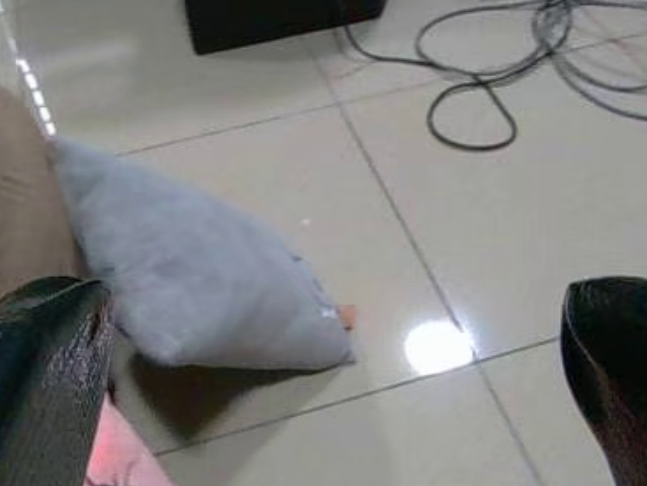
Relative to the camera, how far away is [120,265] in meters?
0.644

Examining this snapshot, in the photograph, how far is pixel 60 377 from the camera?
77 millimetres

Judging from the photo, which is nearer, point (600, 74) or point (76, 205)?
point (76, 205)

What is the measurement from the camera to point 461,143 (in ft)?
3.873

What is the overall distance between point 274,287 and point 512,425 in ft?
1.127

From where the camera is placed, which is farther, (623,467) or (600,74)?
(600,74)

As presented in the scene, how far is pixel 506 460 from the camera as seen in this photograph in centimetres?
85.4

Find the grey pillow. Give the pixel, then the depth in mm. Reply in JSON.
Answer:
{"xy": [185, 266], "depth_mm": 666}

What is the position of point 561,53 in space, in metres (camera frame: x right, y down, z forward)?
(0.426, -0.342, 1.317)

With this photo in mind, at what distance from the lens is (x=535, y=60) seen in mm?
1306

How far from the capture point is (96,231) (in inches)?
26.15

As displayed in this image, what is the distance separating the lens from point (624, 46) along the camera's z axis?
1.320 metres

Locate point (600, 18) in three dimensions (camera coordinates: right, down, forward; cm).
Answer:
(51.7, -42.3, 137.6)

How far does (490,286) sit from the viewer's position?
3.287 ft

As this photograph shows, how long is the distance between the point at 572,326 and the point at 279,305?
0.696 metres

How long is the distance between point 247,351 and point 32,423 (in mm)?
699

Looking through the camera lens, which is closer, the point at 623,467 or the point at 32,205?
the point at 623,467

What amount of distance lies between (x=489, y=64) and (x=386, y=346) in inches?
24.29
